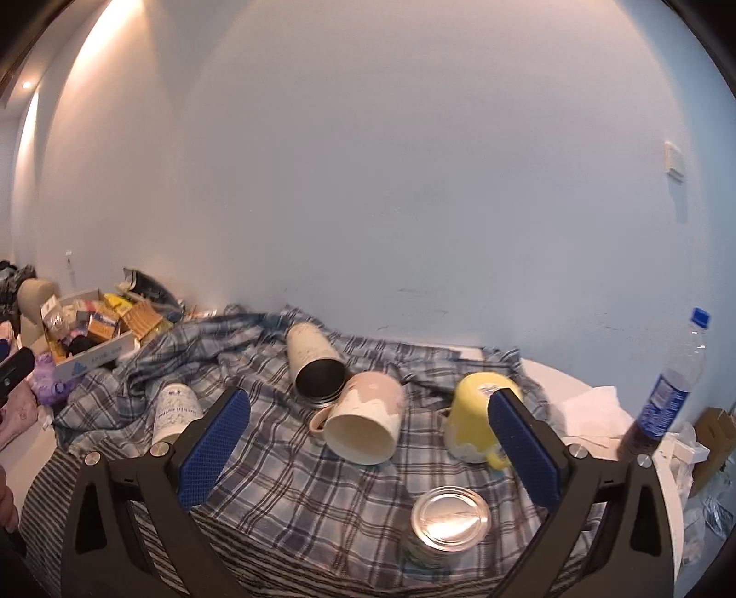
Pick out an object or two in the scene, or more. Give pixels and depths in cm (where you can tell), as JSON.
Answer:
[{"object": "pink mug", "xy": [366, 426], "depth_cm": 27.8}, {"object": "tin can", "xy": [444, 525], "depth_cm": 16.7}, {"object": "plaid cloth", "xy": [285, 479], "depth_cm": 27.1}, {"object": "yellow mug", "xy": [476, 423], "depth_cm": 28.0}, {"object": "cola bottle", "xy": [667, 391]}, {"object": "cream tumbler", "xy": [315, 364]}]

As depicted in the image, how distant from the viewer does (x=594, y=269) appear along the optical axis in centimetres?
46.8

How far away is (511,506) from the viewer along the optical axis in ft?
0.726

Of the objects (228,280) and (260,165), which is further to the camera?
(228,280)

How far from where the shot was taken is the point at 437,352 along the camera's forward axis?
0.546 metres

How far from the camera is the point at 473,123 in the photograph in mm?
416

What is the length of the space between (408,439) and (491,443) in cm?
11.1

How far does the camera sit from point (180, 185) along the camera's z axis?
54.1cm

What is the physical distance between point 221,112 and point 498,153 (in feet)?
1.957

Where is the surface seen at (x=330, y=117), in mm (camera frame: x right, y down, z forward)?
(-68, -366, 451)

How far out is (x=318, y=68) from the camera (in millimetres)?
409

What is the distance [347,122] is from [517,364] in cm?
55.9

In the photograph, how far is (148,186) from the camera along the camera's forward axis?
551 mm

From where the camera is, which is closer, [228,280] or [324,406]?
[324,406]

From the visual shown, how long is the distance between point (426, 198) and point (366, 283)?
8.02 inches

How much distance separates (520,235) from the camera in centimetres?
47.9

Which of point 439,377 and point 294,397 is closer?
point 294,397

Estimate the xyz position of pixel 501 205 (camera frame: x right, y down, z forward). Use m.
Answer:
(0.255, -0.192, 0.465)
